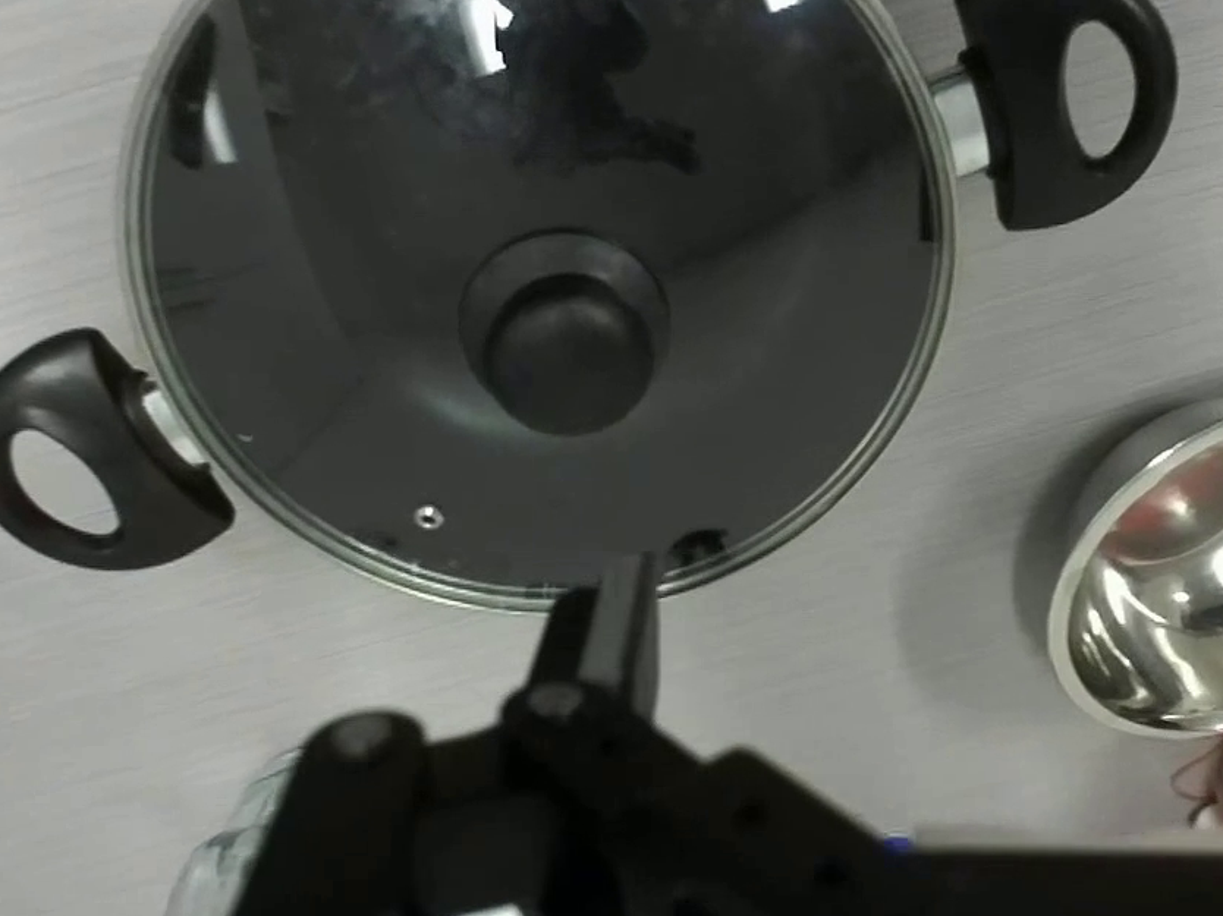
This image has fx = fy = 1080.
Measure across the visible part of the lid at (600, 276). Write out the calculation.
Real span ≈ 25.2 cm
Opposite edges: (125, 276), (952, 276)
Span in pixels = 952 - 125 = 827 px
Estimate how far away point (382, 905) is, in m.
0.09
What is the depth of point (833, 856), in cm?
8.6
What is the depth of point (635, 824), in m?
0.09
